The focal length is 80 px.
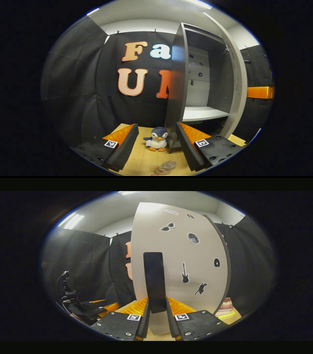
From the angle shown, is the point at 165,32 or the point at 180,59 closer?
the point at 180,59

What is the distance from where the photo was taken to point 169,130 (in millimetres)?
407

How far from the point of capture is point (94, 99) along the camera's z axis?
636 millimetres

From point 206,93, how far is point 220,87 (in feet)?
0.52

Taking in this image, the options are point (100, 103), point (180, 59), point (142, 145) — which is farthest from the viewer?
point (100, 103)

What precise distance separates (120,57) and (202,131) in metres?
1.12

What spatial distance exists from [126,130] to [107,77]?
0.82m

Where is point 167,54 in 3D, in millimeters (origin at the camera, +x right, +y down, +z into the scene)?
(123, -421, 756)

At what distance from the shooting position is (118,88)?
74.0cm

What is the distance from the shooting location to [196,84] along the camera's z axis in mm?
565

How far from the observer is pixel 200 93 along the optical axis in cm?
56.7

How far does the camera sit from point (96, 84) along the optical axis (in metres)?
0.67

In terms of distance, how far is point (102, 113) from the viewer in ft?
2.26

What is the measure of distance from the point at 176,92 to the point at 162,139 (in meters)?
0.33

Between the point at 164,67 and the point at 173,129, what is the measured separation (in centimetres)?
62.0

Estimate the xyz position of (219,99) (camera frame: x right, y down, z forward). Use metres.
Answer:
(0.461, 0.079, 0.419)

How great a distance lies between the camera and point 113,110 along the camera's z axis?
0.76 meters

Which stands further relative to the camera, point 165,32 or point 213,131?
point 165,32

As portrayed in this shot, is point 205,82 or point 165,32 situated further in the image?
point 165,32

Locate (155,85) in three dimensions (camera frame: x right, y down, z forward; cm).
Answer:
(-0.7, -4.2, 72.0)

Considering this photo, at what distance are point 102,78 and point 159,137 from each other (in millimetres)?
822

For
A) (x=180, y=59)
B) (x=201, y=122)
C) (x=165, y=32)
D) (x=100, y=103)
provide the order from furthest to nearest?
(x=165, y=32), (x=100, y=103), (x=201, y=122), (x=180, y=59)

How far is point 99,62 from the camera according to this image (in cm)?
67.8
